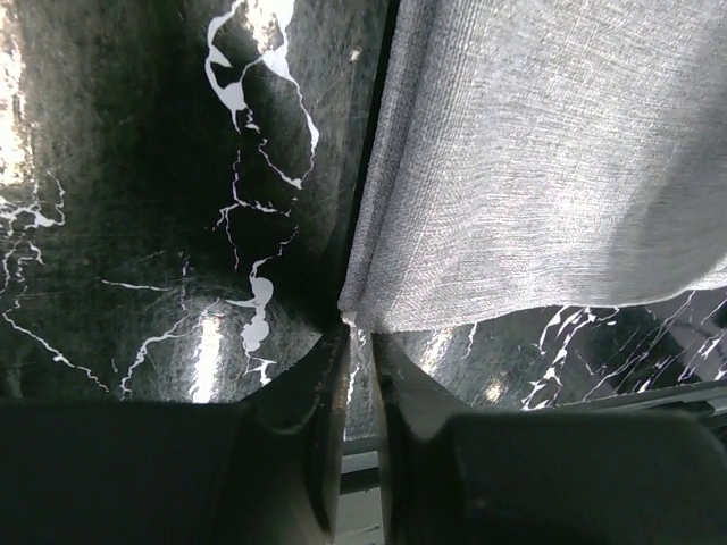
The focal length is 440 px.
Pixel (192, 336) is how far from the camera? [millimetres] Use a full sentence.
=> Seen from the camera, pixel (192, 336) lies at a depth of 129 millimetres.
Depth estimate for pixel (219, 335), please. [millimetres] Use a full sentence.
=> The camera is separated from pixel (219, 335) by 132 millimetres.
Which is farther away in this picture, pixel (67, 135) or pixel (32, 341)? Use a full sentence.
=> Out of pixel (67, 135) and pixel (32, 341), the one further from the camera is pixel (32, 341).
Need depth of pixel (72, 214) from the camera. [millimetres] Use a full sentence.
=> Pixel (72, 214) lies at roughly 97 millimetres from the camera.
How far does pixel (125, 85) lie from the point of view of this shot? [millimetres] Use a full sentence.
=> Seen from the camera, pixel (125, 85) lies at a depth of 87 millimetres.
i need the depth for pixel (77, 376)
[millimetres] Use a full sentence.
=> The z-distance from the camera to pixel (77, 376) is 122 millimetres.
